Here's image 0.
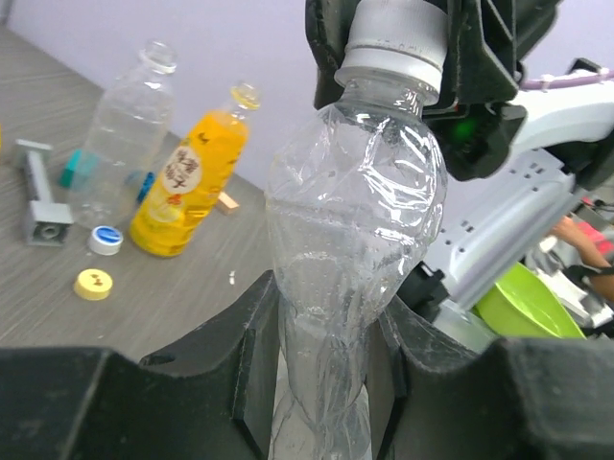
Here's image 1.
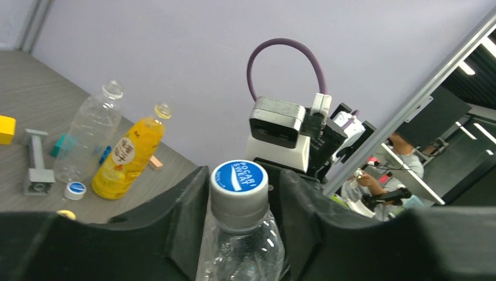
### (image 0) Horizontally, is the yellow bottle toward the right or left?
left

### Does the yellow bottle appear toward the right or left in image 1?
left

